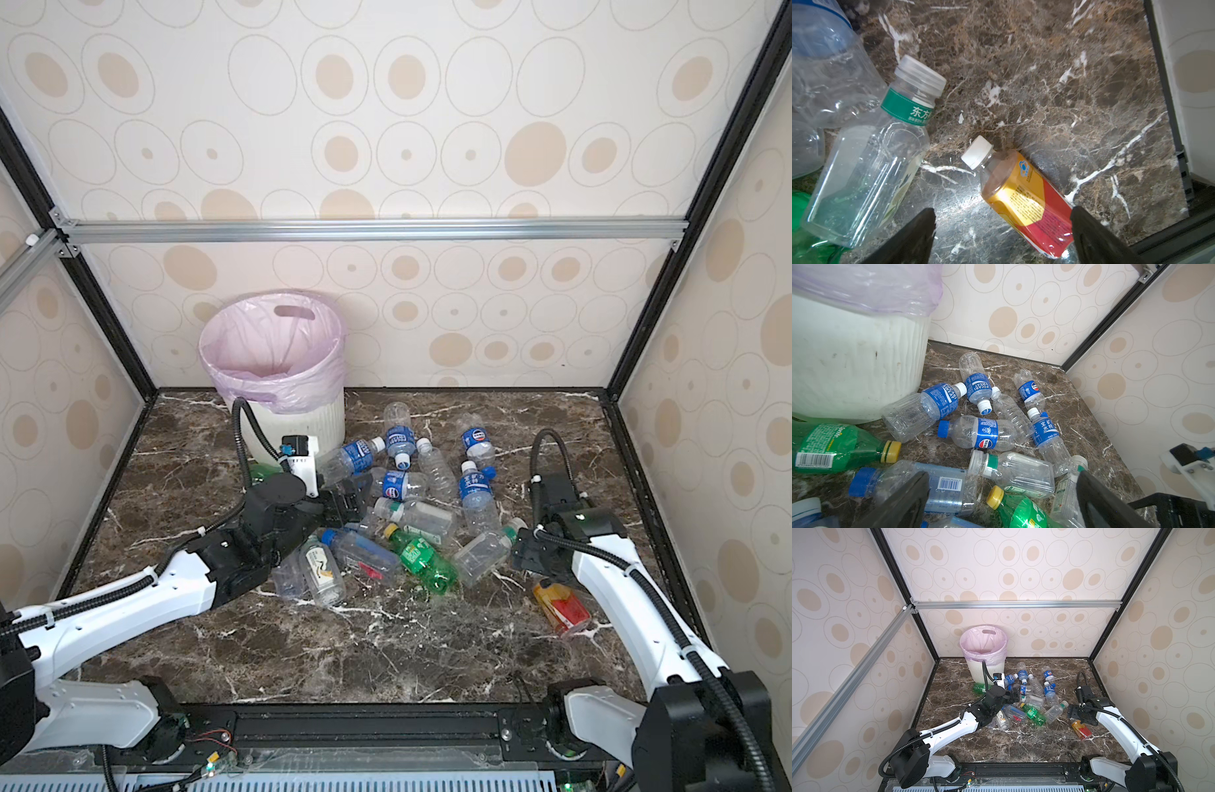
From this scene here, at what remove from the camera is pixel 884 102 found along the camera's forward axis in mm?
123

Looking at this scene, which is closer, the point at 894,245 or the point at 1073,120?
the point at 894,245

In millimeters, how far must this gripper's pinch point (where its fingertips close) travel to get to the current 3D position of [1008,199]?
37

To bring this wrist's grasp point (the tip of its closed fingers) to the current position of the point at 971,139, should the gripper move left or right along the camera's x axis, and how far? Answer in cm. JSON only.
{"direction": "left", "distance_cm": 3.8}

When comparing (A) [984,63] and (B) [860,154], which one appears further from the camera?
(A) [984,63]

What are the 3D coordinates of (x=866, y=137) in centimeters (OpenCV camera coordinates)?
(-11.0, 0.5, 11.8)

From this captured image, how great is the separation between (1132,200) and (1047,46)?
22.7cm

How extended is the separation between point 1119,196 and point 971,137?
0.214 meters

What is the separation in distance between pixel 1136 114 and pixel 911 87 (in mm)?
259

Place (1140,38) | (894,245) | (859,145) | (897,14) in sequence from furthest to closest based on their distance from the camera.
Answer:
(1140,38) → (897,14) → (859,145) → (894,245)

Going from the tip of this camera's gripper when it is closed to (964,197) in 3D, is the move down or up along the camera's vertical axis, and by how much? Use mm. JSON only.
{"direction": "down", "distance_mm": 29}

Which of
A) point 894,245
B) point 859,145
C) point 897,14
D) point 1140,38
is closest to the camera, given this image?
point 894,245

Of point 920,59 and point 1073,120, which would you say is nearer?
point 920,59

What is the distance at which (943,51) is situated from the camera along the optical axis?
16.6cm

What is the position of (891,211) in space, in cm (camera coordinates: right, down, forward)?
(-11.3, 7.7, 14.9)

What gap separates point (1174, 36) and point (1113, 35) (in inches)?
3.92

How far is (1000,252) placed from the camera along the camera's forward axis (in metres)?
0.201

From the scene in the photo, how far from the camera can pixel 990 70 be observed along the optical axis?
172 mm

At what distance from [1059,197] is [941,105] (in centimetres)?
15.8

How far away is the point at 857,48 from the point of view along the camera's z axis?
5.17 inches

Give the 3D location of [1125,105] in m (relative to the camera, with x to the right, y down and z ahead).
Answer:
(0.157, -0.030, 0.190)

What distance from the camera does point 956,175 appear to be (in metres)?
0.183

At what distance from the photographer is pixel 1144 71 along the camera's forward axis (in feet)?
0.612

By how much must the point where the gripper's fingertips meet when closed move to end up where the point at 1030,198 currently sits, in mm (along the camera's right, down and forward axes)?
(25, 6, 38)

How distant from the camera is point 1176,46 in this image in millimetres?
202

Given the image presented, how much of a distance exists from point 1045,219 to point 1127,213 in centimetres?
15.9

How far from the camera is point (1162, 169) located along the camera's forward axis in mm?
204
